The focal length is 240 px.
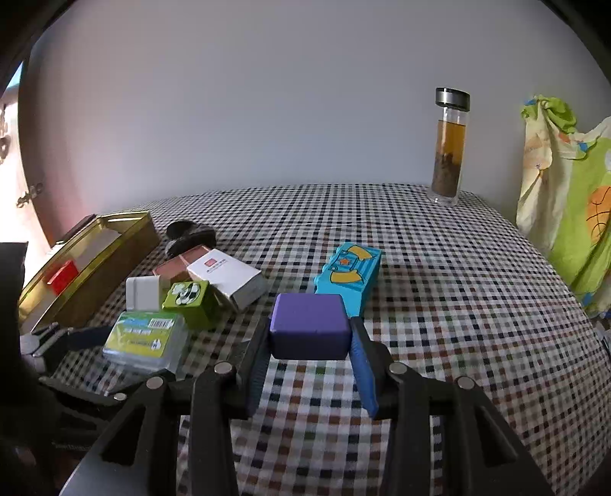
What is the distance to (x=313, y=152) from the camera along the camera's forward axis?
0.423 metres

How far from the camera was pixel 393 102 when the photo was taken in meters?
0.344

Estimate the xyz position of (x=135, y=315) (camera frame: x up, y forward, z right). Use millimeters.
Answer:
(-47, 159, -150)

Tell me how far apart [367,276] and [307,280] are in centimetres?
6.6

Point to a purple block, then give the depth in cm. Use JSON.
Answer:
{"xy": [309, 330], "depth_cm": 10.5}

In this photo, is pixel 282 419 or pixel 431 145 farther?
pixel 431 145

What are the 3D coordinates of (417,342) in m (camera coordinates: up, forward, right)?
(-0.062, 0.159, 0.084)

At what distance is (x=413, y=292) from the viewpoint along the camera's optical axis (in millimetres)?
202

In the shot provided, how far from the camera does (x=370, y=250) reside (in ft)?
0.682

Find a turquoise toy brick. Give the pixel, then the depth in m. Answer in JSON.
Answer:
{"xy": [349, 274], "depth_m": 0.182}

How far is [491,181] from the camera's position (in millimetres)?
393

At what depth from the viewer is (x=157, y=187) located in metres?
0.483

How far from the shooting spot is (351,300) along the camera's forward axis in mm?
173

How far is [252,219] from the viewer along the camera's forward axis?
342mm

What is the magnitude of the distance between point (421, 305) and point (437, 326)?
2.6cm

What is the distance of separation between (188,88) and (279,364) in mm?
525

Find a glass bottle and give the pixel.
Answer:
(448, 149)

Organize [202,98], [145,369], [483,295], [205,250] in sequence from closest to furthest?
[145,369] < [483,295] < [205,250] < [202,98]

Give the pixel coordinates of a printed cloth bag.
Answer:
(565, 198)

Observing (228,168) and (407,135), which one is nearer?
(407,135)

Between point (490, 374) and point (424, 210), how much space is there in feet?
0.921
